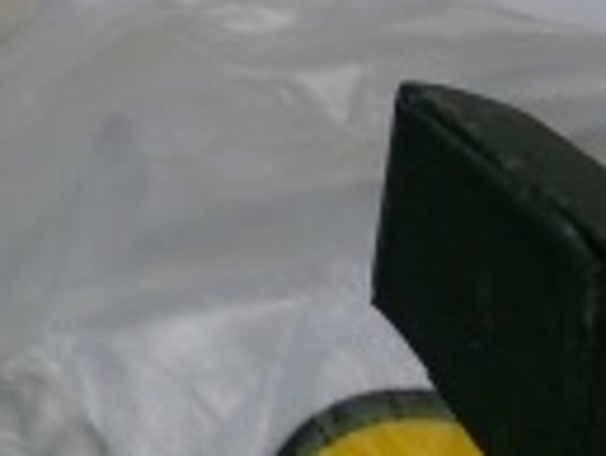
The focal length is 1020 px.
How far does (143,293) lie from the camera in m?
0.215

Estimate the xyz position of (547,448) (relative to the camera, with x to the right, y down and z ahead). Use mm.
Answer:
(17, 16, 87)

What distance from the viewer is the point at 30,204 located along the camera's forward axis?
8.11 inches

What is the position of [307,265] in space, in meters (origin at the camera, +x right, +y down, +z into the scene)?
(0.000, 0.007, 0.220)

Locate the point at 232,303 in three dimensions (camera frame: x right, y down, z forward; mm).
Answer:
(-15, 15, 218)

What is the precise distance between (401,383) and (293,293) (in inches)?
1.06

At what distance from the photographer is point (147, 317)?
0.704 feet

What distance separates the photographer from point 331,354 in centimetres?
21.8

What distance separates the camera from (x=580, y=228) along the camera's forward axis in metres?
0.082

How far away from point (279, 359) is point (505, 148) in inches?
5.15

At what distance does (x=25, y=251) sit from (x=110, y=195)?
2.1 cm

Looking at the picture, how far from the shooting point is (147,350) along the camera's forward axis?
0.702 ft

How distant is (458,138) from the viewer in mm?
95

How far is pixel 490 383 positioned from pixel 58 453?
0.136 metres

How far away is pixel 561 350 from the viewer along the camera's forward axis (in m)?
0.084

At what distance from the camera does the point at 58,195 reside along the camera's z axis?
20.9cm

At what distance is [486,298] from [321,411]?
0.127 m
